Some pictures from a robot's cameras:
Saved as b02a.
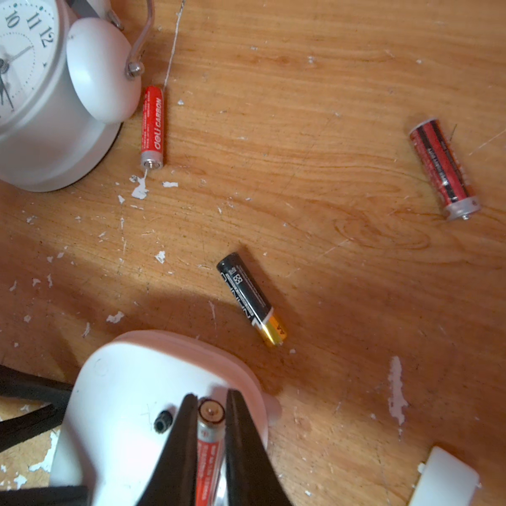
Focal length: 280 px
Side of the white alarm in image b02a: left.
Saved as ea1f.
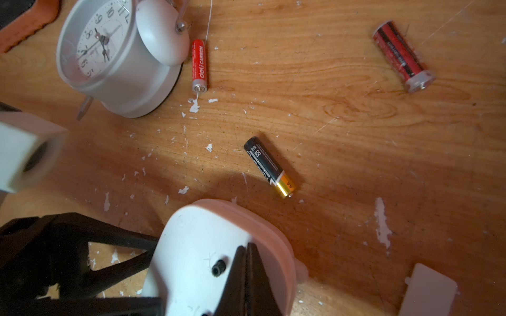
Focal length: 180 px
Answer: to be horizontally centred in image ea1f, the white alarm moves right.
